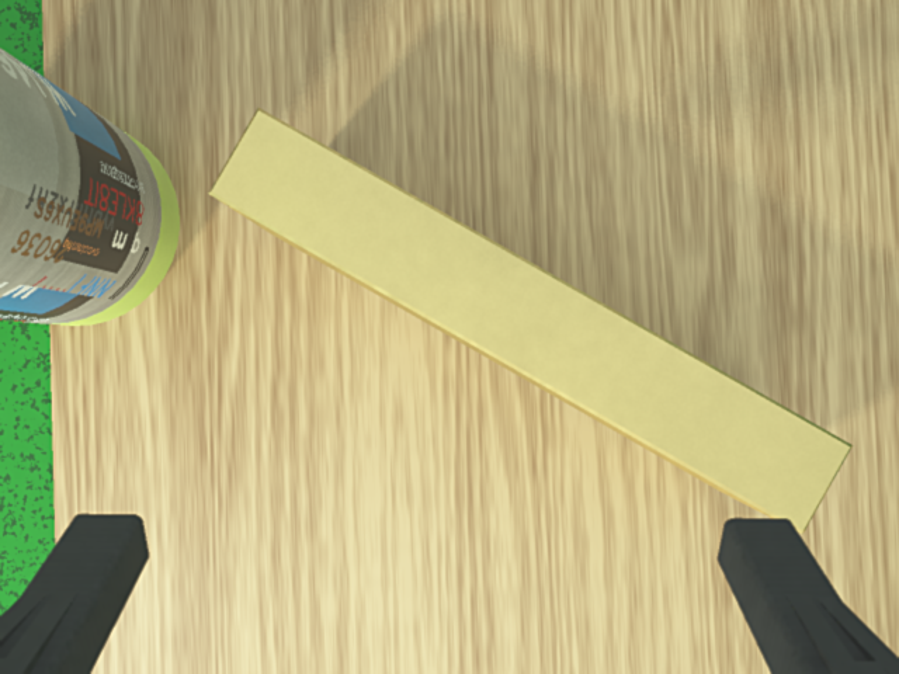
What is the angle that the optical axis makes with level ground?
~88 deg.
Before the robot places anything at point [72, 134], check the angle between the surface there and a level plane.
~90 deg.
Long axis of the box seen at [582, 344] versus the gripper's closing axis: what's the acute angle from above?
~29 deg.
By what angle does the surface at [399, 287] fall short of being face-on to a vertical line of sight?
~0 deg.
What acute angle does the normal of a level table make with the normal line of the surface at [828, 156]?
~0 deg.
